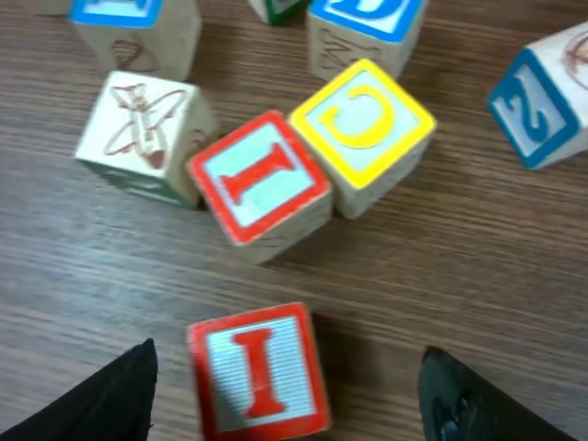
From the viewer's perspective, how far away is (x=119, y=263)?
5.24 inches

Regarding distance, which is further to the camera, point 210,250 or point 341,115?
point 210,250

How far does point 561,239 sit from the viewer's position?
4.90 inches

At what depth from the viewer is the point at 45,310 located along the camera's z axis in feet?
0.429

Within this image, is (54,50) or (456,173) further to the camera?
(54,50)

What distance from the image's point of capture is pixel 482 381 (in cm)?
7.4

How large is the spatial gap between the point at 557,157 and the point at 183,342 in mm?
132

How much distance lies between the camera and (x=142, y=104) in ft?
0.374

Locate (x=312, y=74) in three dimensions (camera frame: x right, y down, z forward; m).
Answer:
(0.007, -0.054, 0.146)

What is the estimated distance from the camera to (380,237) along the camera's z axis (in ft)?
0.423

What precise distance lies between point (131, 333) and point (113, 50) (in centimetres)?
9.5

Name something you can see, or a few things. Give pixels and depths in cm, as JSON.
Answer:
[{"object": "plane drawing", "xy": [141, 126], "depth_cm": 11.2}]

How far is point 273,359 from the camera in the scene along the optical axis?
0.093m

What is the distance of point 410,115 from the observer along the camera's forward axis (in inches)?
4.21

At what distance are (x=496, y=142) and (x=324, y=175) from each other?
6.9 cm

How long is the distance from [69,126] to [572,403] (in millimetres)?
189

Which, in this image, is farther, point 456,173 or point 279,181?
point 456,173

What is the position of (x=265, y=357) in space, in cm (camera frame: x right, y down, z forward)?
(-0.7, 3.2, 9.4)
